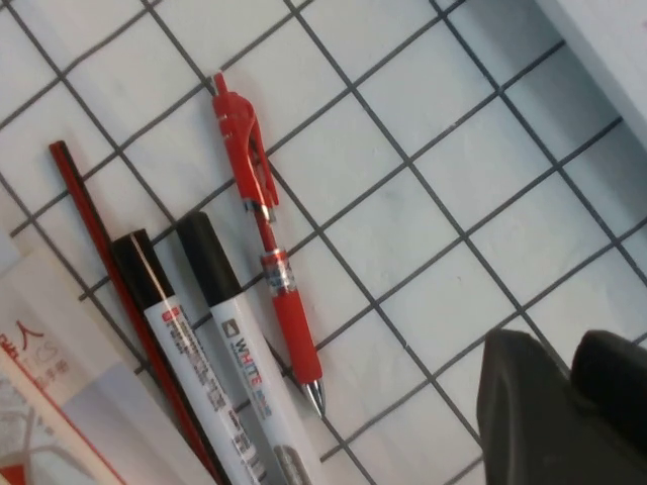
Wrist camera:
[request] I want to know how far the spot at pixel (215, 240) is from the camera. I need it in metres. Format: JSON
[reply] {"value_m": 0.253}
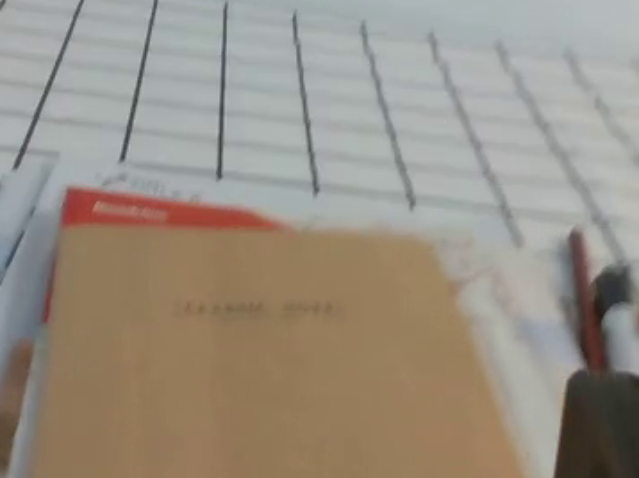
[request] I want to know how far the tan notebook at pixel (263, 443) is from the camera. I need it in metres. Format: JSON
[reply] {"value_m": 0.308}
